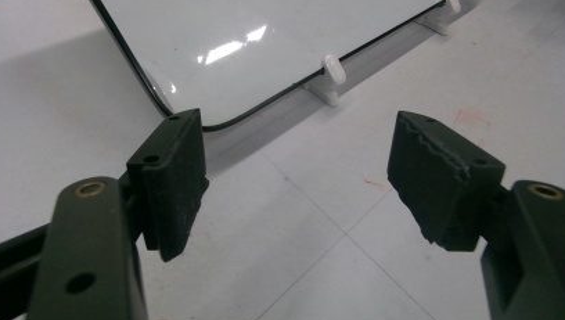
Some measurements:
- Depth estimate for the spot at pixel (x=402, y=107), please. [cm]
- About 24.1 centimeters from the camera.
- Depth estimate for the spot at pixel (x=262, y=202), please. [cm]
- About 18.2 centimeters from the camera.
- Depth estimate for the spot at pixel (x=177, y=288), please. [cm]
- About 15.0 centimeters from the camera.
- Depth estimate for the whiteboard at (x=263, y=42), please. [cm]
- About 19.0 centimeters from the camera.
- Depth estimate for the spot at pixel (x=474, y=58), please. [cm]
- About 28.8 centimeters from the camera.
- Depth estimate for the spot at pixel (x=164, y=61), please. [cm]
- About 16.1 centimeters from the camera.
